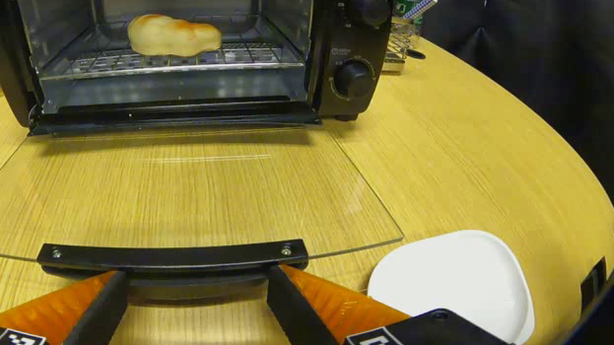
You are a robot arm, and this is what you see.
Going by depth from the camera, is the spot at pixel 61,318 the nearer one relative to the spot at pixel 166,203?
Yes
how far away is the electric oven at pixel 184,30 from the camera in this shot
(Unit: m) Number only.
0.225
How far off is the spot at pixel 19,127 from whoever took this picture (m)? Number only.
0.221
